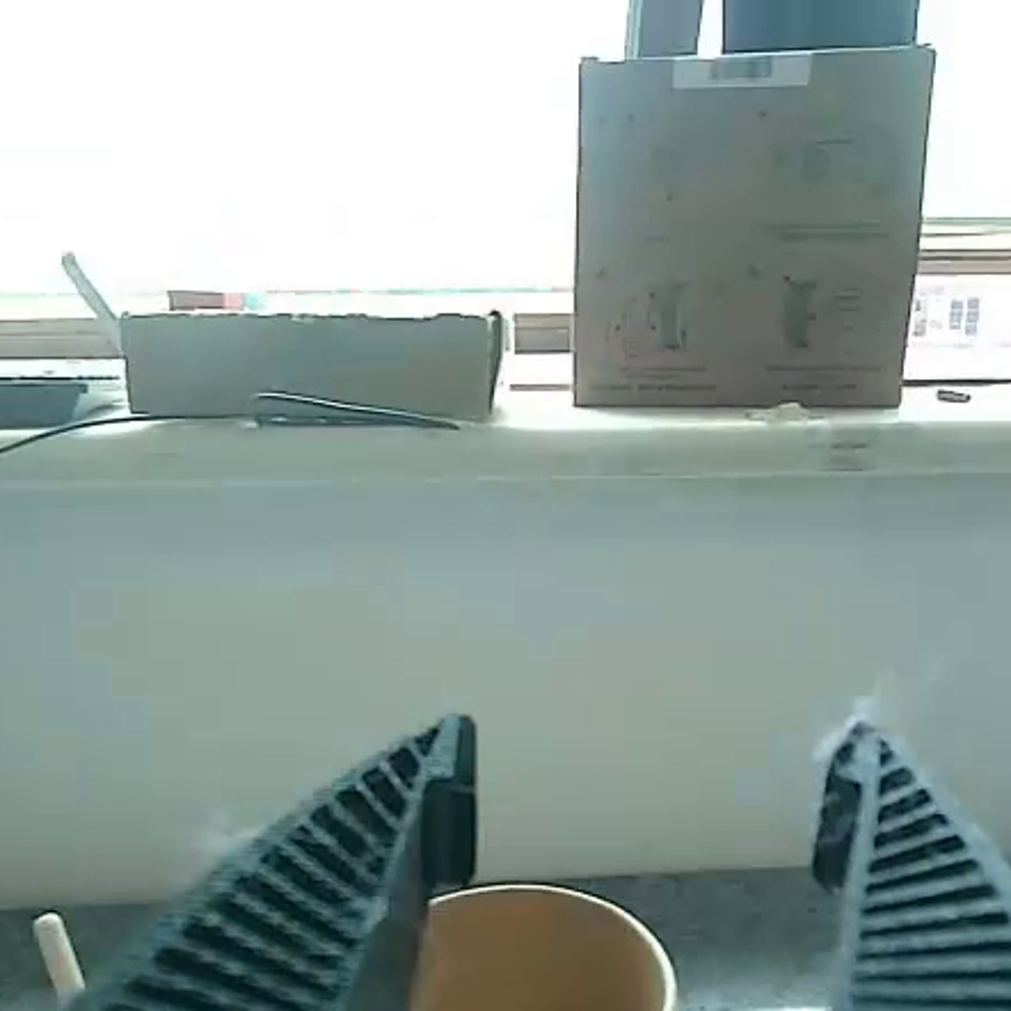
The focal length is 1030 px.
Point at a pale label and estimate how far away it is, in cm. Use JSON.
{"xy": [739, 74], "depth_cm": 54.2}
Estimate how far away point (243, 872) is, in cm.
9.7
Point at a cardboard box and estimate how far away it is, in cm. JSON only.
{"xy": [753, 223], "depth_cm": 56.2}
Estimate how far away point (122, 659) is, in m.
0.56
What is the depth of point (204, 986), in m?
0.08
